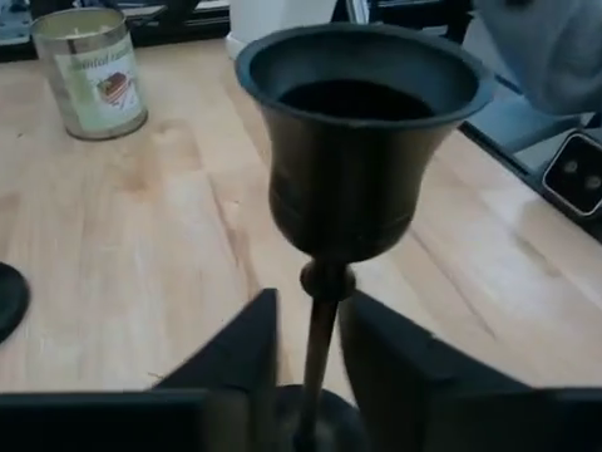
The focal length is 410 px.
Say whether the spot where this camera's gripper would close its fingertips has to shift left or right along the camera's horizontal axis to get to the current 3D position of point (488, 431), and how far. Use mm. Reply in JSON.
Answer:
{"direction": "right", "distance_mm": 20}

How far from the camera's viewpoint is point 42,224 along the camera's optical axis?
10.97 inches

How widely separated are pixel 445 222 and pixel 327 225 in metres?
0.248

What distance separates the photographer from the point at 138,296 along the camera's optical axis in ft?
0.772

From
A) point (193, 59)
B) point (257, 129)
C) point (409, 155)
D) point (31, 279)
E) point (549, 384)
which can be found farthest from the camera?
point (193, 59)

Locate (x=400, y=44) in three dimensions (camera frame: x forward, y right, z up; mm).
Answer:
(77, 18, 34)

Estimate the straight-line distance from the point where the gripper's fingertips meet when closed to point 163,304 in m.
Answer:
0.150

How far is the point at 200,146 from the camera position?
365 mm

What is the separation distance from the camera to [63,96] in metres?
0.318

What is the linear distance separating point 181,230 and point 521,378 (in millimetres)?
219

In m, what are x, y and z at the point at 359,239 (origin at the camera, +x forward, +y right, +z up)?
(0.072, 0.010, -0.002)

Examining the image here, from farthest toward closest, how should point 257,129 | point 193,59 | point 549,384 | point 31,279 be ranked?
1. point 193,59
2. point 257,129
3. point 31,279
4. point 549,384

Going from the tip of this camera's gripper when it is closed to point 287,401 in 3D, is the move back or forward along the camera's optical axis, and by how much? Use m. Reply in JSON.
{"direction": "forward", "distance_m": 0.082}

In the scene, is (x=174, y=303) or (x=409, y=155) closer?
(x=409, y=155)

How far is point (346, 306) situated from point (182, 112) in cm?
37.1

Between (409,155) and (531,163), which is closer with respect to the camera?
(409,155)

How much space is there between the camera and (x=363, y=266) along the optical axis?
0.861ft

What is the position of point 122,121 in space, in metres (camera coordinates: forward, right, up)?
(0.348, -0.159, 0.093)

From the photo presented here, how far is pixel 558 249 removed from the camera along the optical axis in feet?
0.927

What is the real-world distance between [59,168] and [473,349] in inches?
13.26

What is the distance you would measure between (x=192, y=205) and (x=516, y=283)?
22.3cm

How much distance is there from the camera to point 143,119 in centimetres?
38.2

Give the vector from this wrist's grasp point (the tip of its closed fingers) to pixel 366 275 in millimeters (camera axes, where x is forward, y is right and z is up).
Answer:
(148, 40, -11)

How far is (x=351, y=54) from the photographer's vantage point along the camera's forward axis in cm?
7.9

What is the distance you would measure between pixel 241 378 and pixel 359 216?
32 millimetres

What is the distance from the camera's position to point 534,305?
24.6 cm

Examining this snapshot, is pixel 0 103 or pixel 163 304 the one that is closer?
pixel 163 304
